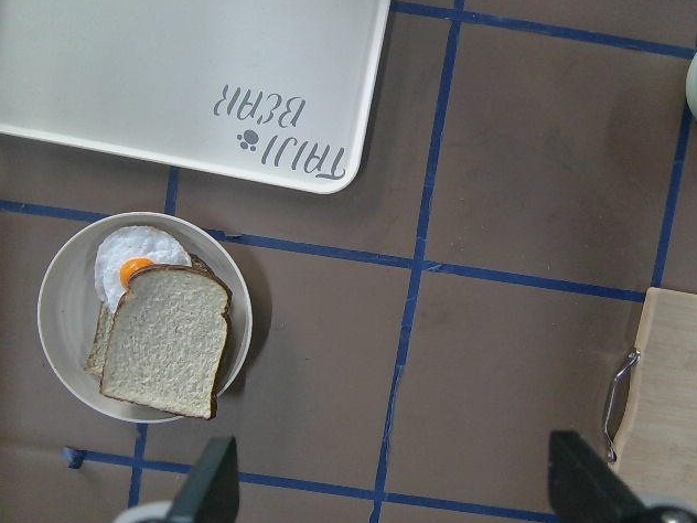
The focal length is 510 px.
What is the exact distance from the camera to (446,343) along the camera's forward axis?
50.2 cm

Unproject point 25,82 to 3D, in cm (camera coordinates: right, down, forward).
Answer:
(-30.2, -16.8, 48.0)

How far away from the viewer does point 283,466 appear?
51.2 cm

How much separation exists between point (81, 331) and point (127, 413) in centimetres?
9.1

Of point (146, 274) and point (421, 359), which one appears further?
point (421, 359)

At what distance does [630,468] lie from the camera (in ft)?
1.632

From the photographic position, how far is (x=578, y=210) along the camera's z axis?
0.492m

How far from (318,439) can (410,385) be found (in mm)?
107

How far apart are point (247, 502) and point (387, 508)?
0.461ft

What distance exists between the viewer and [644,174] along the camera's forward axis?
1.604 ft

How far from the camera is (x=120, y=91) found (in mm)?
481

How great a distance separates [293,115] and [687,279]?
413 millimetres

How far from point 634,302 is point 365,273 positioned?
0.265 meters

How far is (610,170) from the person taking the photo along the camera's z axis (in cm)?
48.9

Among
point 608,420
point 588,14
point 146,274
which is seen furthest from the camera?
point 608,420

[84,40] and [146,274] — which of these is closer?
[146,274]

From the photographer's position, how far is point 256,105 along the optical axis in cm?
48.2

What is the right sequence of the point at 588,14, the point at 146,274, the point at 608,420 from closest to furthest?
the point at 146,274, the point at 588,14, the point at 608,420

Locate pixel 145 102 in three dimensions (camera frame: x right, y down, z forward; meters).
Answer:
(-0.191, -0.150, 0.482)

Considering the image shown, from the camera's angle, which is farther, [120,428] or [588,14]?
[120,428]

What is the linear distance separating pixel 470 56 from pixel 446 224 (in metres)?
0.158

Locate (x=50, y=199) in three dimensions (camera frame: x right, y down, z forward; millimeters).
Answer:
(-285, -60, 491)

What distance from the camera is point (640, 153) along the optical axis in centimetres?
48.7
